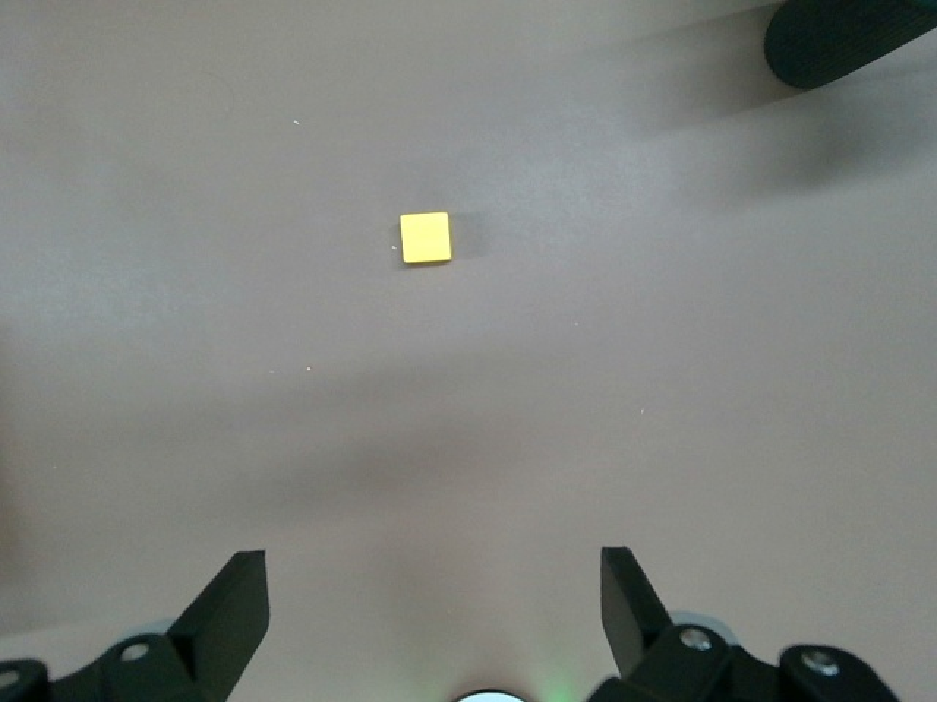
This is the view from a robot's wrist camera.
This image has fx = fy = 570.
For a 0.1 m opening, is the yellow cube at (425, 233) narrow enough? Yes.
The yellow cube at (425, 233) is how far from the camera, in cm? Roughly 59.6 cm.
